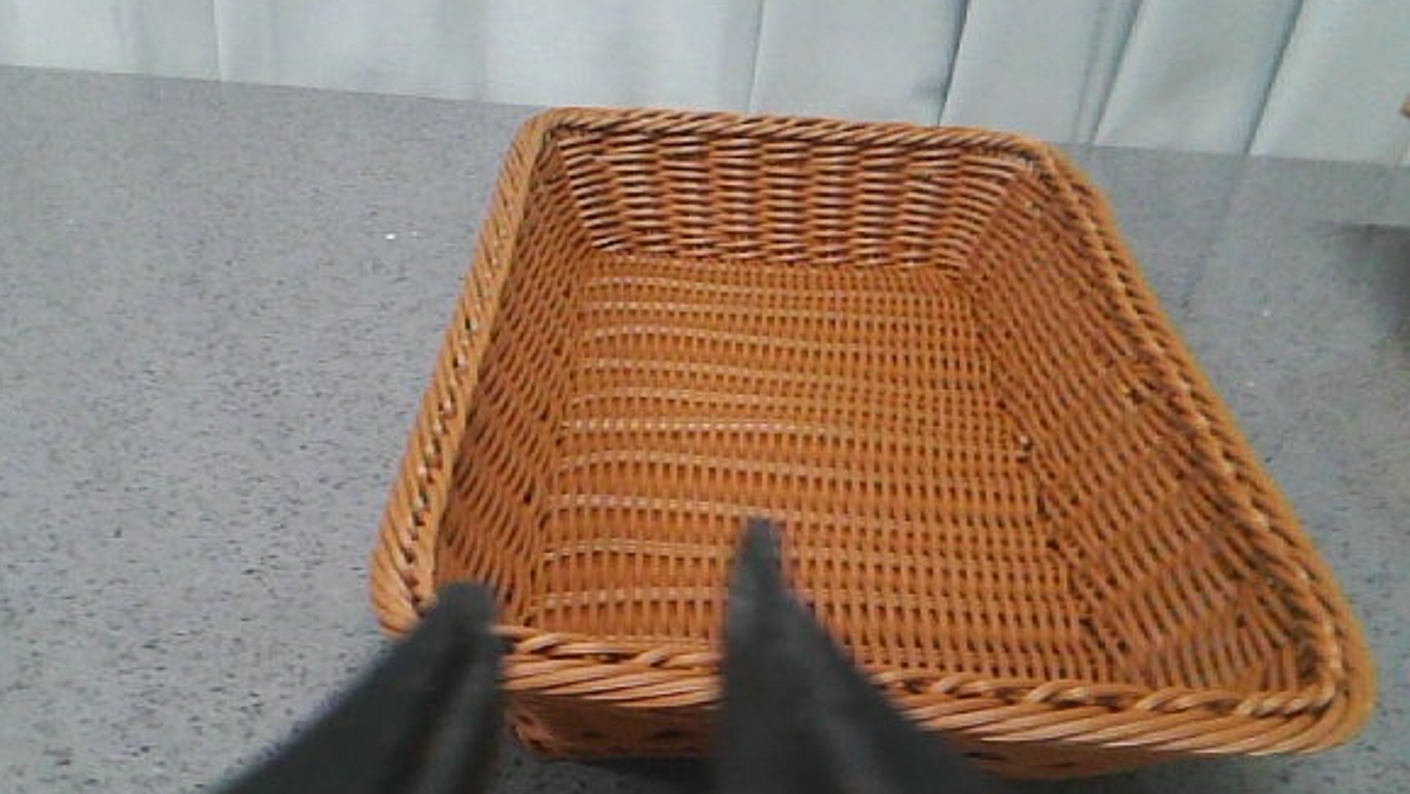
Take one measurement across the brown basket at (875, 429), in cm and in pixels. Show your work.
Physical size ~ 24.2 cm
Edges: (416, 425), (1258, 460)
Size in the image = sqrt((1258 - 416)**2 + (460 - 425)**2) = 843 px
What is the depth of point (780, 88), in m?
0.71
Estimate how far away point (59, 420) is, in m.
0.44
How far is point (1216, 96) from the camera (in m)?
0.71
